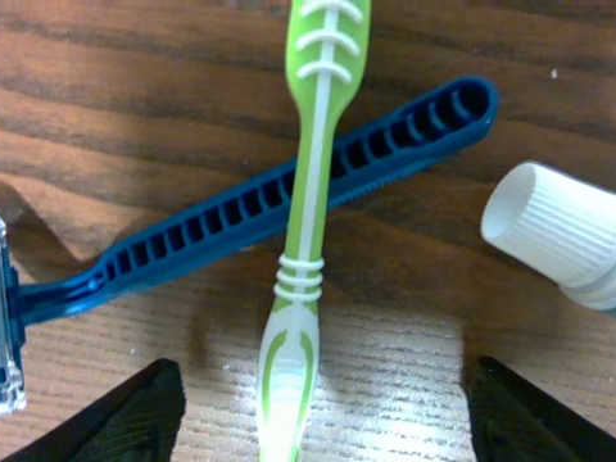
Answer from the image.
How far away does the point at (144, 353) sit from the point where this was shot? The depth is 0.104 m.
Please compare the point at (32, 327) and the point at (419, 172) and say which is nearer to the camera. The point at (419, 172) sits closer.
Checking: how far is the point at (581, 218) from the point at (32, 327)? Estimated: 0.124 m.
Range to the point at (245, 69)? The point at (245, 69) sits about 0.085 m away.
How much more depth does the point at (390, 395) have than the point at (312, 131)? Something like 0.024 m.
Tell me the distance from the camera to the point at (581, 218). Around 0.066 m.
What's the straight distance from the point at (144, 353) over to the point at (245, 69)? That's roughly 0.072 m.
